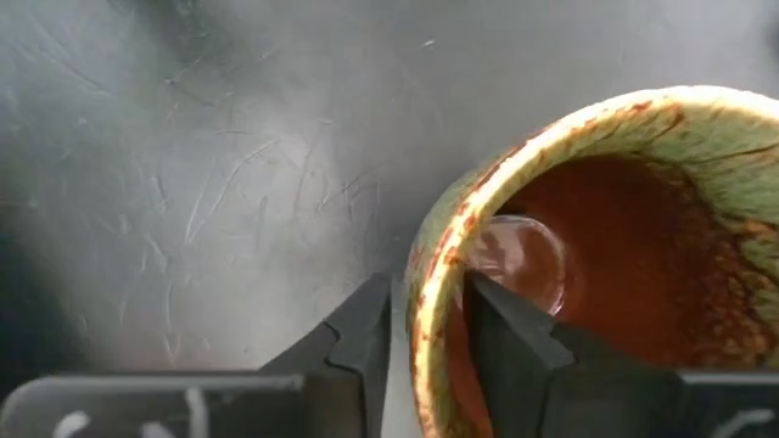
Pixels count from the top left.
| hand lateral shift for the brown mug | 5.4 cm to the right. |
